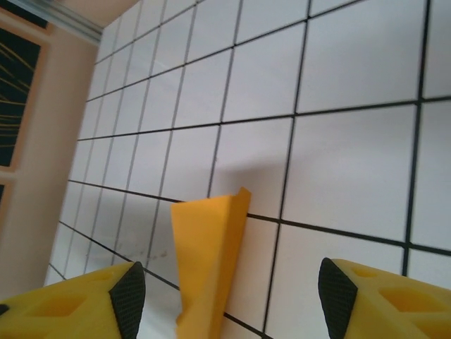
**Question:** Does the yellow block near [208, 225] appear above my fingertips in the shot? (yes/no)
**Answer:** Yes.

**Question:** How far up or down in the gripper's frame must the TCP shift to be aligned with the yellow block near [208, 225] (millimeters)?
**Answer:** It's 80mm down.

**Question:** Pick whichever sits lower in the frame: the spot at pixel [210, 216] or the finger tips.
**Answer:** The finger tips are lower in the frame.

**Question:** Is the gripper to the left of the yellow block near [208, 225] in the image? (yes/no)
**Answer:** No.

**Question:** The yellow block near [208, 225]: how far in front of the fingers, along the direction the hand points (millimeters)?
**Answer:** Looks like 132mm.

